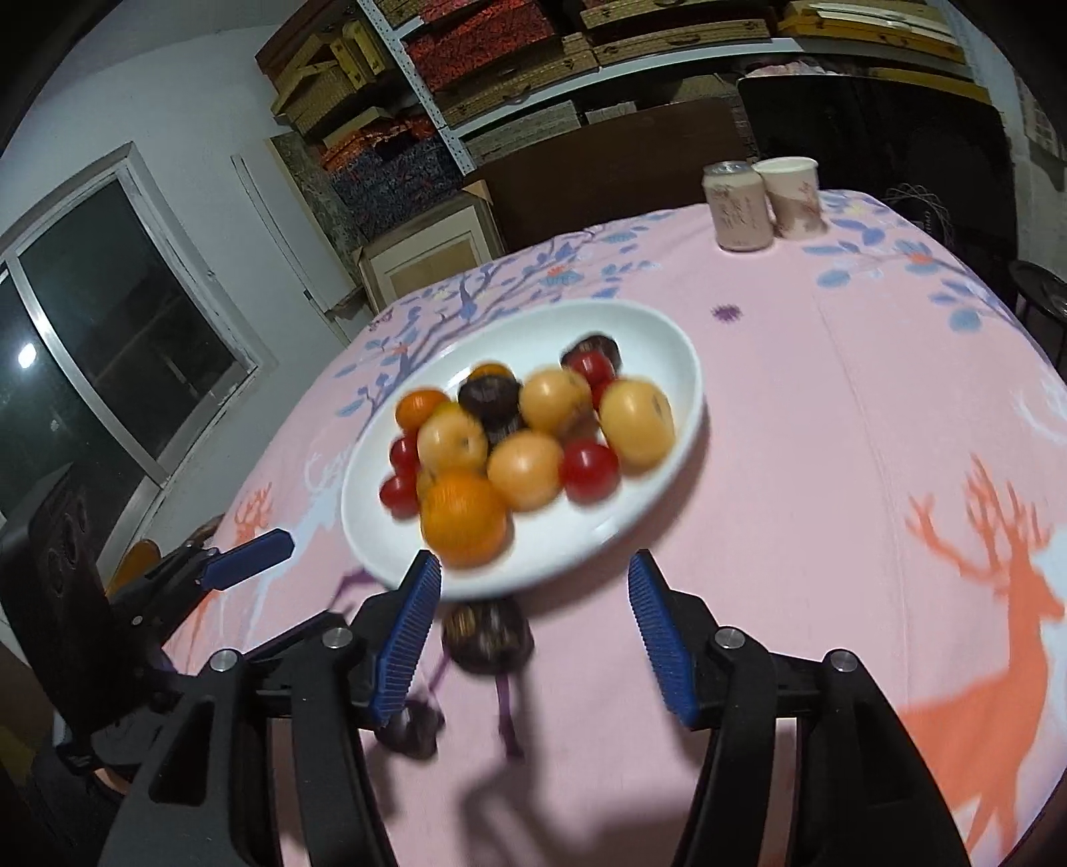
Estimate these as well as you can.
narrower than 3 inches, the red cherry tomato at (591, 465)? Yes
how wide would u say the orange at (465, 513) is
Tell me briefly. For the orange at (465, 513), the width is 1.8 inches.
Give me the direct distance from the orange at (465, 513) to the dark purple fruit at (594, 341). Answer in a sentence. Measured point to point, the orange at (465, 513) and the dark purple fruit at (594, 341) are 6.1 inches apart.
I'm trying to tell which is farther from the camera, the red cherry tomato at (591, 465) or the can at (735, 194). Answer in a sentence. Looking at the red cherry tomato at (591, 465) and the can at (735, 194), the one further back is the can.
